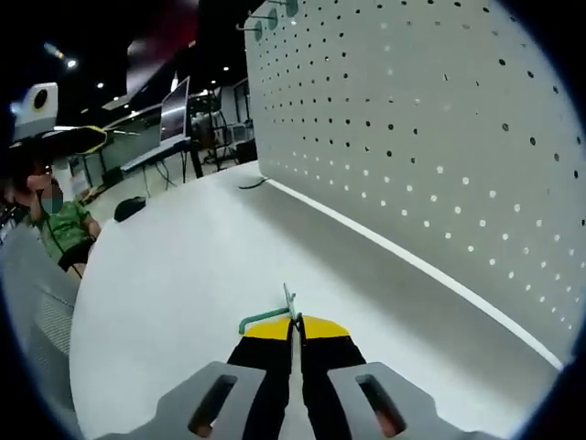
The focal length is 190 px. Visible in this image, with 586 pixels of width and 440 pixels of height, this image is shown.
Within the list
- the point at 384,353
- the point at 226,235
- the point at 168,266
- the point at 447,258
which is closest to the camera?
the point at 384,353

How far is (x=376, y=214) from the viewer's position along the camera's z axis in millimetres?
198

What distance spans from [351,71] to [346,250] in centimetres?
19.0

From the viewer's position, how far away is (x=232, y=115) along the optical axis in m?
4.918

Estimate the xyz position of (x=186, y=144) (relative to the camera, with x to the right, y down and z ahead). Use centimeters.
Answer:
(-39.2, -29.3, 56.6)

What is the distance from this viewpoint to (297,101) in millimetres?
223

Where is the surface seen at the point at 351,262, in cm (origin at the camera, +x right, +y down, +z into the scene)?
(5.6, 3.7, 18.8)

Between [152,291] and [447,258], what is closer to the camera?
[447,258]

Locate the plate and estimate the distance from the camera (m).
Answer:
(440,155), 0.114 m

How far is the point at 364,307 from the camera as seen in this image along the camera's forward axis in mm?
143

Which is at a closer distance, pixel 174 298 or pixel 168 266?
pixel 174 298

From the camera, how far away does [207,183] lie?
438 millimetres

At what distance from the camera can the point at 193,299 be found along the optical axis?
0.520ft

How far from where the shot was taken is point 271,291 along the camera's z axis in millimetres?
165

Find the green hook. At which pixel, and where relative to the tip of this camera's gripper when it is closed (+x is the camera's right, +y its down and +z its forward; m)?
(265, 316), offset (-0.036, 0.018, 0.016)

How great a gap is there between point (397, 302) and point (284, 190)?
27.2cm

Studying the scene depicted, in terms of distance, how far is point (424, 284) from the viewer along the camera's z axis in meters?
0.150

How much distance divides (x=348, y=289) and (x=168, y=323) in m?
0.168

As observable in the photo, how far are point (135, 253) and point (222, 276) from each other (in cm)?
17.5
